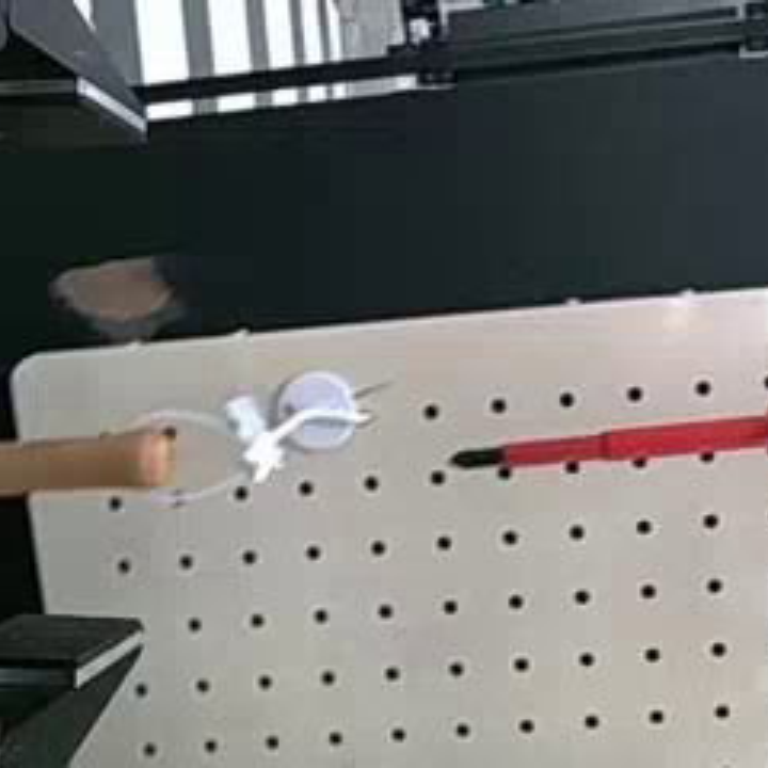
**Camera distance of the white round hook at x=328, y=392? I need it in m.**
0.300 metres

